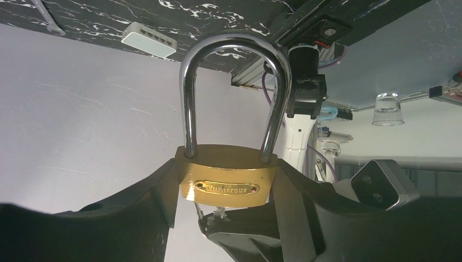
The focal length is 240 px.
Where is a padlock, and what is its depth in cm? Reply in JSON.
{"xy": [226, 174], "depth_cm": 12.5}
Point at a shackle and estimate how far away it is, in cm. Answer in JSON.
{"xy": [231, 39], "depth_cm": 10.3}
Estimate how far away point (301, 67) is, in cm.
47.3
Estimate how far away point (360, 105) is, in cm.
92.1
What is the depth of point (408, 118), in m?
2.147
